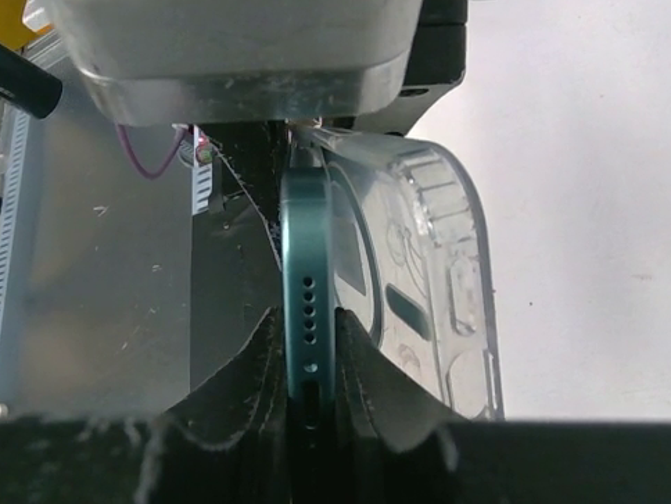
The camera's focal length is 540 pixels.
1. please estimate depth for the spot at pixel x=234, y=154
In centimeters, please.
15.5 centimeters or so.
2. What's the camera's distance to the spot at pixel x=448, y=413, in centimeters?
Approximately 8.1 centimeters.
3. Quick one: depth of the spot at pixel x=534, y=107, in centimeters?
Approximately 43.1 centimeters.
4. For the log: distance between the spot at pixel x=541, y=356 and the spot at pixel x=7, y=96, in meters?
My estimate is 0.759 meters.
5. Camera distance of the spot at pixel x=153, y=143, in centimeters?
Close to 64.6 centimeters.
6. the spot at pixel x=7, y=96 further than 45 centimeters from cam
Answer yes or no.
yes
